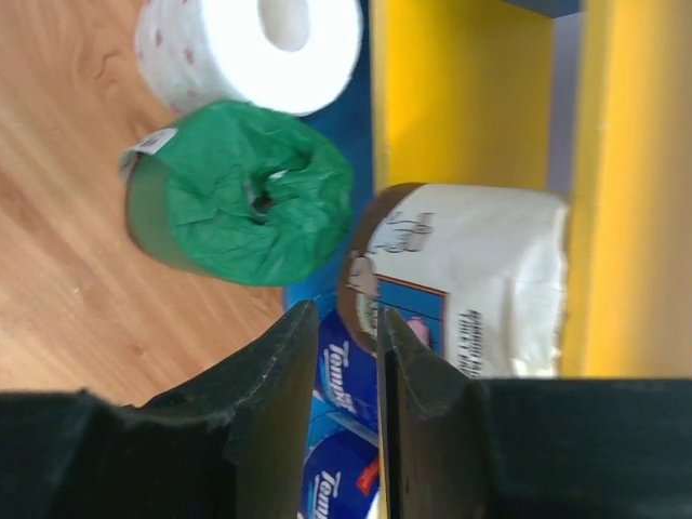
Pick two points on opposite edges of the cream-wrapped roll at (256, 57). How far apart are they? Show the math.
True span ≈ 14.9 cm
Edges: (137, 57), (357, 57)
Span in pixels = 357 − 137 = 220 px
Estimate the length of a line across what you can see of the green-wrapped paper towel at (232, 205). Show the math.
True span ≈ 9.6 cm
Edges: (215, 275), (257, 107)
Span in pixels = √((257 − 215)² + (275 − 107)²) = 173 px
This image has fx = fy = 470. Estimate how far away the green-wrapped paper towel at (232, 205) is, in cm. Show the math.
Depth = focal length × true span / span in pixels = 470 × 9.6 / 173 = 26.1 cm
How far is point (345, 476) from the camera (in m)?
0.384
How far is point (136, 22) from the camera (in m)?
0.316
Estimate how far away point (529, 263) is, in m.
0.196
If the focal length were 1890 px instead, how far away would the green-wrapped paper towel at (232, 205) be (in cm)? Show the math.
Depth = focal length × true span / span in pixels = 1890 × 9.6 / 173 = 104.9 cm
